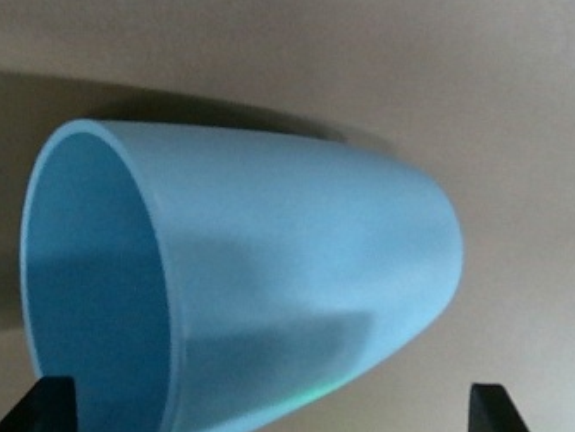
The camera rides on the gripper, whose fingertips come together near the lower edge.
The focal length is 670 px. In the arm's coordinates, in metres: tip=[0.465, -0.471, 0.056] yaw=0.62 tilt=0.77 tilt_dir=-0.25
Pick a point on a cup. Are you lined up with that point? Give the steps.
Cup: at (276, 283)
Going straight down, the gripper lands at: (172, 266)
Error right in the image: about 0.003 m
Error up in the image: about 0.048 m, after correcting for the viewing angle (in raw pixels, the point is below the landing spot)
Image right, in the arm's axes = (cos(yaw), sin(yaw)) = (cos(0.62), sin(0.62)) = (0.814, 0.581)
Image up, in the arm's axes = (-sin(yaw), cos(yaw)) = (-0.581, 0.814)
Move = error right * image right + error up * image up = 0.003 * (0.814, 0.581) + 0.048 * (-0.581, 0.814) = (-0.025, 0.041) m
New position = tip + move = (0.465, -0.471) + (-0.025, 0.041) = (0.440, -0.430) m
Length of the move = sqrt((-0.025)^2 + 0.041^2) = 0.048 m
Lined up (within 0.02 m)? 0.048 >= 0.02, so no
